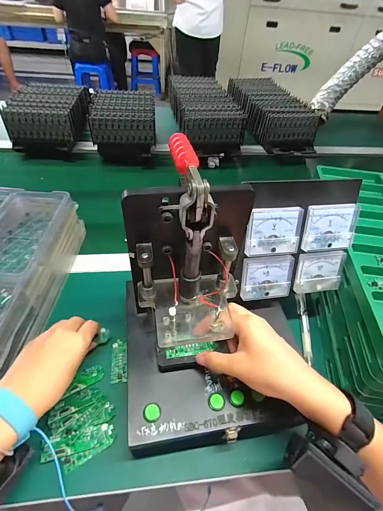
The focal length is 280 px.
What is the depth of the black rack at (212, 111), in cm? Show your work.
Opposite edges: (207, 77), (207, 156)
Real size ≈ 24.5 cm
Apparent size = 156 − 77 = 79 px
Distance from the camera = focal length × real size ÷ apparent size = 280 × 24.5 ÷ 79 = 86.8 cm
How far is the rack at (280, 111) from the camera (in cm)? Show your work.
Opposite edges: (227, 89), (313, 147)
Real size ≈ 34.0 cm
Apparent size = √((313 − 227)² + (147 − 89)²) = 104 px
Distance from the camera = focal length × real size ÷ apparent size = 280 × 34.0 ÷ 104 = 91.5 cm
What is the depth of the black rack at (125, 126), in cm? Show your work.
Opposite edges: (118, 91), (118, 162)
Real size ≈ 20.2 cm
Apparent size = 162 − 91 = 71 px
Distance from the camera = focal length × real size ÷ apparent size = 280 × 20.2 ÷ 71 = 79.7 cm
